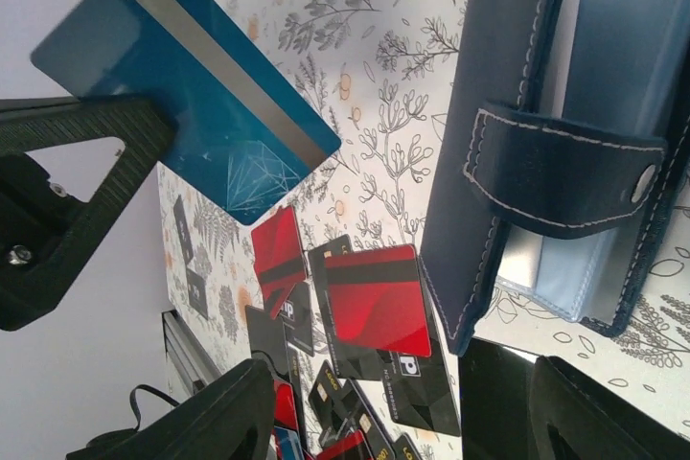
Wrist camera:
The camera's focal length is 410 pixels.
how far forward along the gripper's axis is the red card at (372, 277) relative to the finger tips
0.12 m in the pointing direction.
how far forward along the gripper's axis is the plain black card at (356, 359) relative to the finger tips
0.12 m in the pointing direction.
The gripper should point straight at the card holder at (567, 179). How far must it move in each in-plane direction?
Adjust 0.03 m right and 0.05 m up.
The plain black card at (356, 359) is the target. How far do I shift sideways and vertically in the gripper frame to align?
The gripper should go 0.03 m left and 0.10 m down.
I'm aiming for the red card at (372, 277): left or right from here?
Left, I think.
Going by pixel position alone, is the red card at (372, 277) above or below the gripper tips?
In the picture, the red card at (372, 277) is above the gripper tips.
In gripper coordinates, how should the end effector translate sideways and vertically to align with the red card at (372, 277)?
Aligning the claw with the red card at (372, 277) in the gripper's frame takes 0.02 m left and 0.05 m down.
